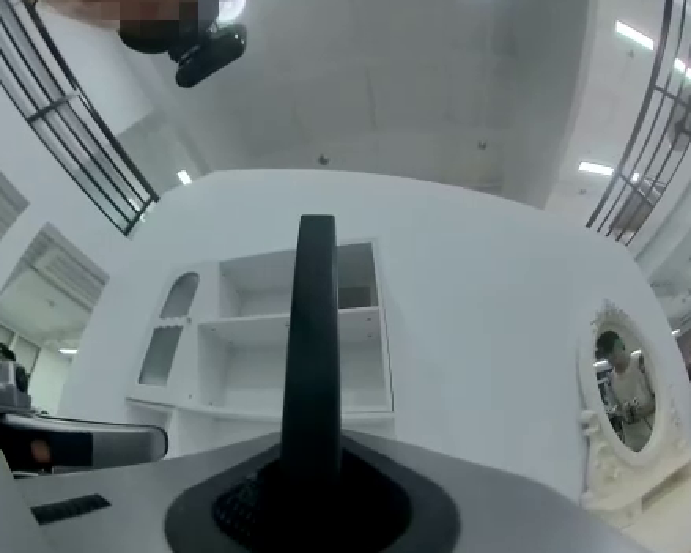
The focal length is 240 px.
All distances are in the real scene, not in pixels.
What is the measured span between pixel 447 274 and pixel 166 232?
2.62 m

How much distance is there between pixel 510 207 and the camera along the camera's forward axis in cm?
155.3

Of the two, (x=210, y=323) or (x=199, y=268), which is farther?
(x=199, y=268)

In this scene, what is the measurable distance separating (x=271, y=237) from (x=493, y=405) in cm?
163.2

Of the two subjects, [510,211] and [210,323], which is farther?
[510,211]

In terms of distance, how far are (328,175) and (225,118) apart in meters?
3.47

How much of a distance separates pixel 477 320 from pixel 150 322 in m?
1.60

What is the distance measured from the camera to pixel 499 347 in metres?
0.96

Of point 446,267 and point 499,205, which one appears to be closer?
point 446,267

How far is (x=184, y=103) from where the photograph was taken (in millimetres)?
3494

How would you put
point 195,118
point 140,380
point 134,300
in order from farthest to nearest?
1. point 195,118
2. point 134,300
3. point 140,380

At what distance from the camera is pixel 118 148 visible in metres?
2.36

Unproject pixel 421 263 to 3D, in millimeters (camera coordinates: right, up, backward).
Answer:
(418, 74, -1319)

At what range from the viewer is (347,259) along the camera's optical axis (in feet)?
3.67

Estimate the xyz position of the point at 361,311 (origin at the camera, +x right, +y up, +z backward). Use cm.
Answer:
(5.7, -12.2, -84.2)

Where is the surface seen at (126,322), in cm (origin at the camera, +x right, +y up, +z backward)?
(-168.0, -30.7, -138.3)

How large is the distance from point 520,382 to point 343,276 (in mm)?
938

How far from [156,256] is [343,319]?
2.06m

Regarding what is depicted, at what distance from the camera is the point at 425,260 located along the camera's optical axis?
1.33 metres

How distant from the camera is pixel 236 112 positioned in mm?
3867

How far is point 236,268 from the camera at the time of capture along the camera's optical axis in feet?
3.81

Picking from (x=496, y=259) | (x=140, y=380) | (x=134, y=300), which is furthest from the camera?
(x=134, y=300)

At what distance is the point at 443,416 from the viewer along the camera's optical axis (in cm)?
81.8
